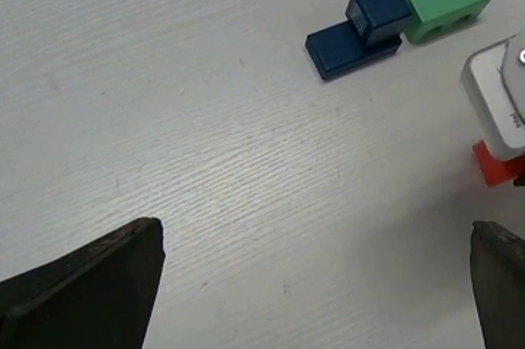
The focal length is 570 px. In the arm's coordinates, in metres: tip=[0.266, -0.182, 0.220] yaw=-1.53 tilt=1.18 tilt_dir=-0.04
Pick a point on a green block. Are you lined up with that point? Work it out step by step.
Green block: pixel (447, 2)
Where the gripper would land, going straight down: (256, 292)
Offset right in the image ≈ 0.117 m
Offset up in the image ≈ 0.192 m
Image right, in the arm's axes = (cos(yaw), sin(yaw)) = (cos(-1.53), sin(-1.53)) = (0.041, -0.999)
Image up, in the arm's axes = (-sin(yaw), cos(yaw)) = (0.999, 0.041)
Move = offset right · image right + offset up · image up = 0.117 · (0.041, -0.999) + 0.192 · (0.999, 0.041) = (0.197, -0.109) m
Goal = tip + move = (0.266, -0.182) + (0.197, -0.109) = (0.463, -0.291) m
Distance to move = √(0.197² + (-0.109)²) = 0.225 m
Lined up (within 0.02 m)? 0.225 ≥ 0.02, so no
